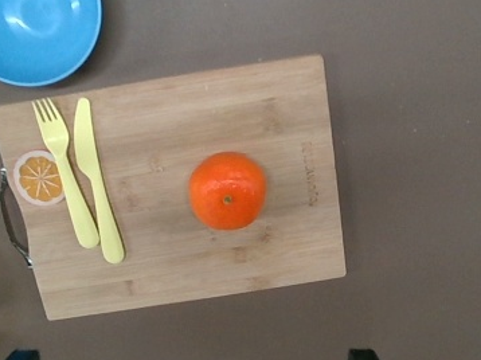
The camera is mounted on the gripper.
Operator: The yellow knife at (x=85, y=141) — depth?
A: 20.2 in B: 14.4 in
Robot: A
Operator: The orange at (x=229, y=184) — depth?
A: 18.6 in B: 11.4 in C: 30.4 in
Robot: A
Operator: Between the yellow knife at (x=85, y=141) and the orange at (x=229, y=184), what's the distance?
A: 2.8 in B: 27.8 in C: 12.9 in D: 6.0 in
Robot: D
Operator: Can the hand, opened 6 in, get around the orange at (x=229, y=184)?
A: Yes B: No
Robot: A
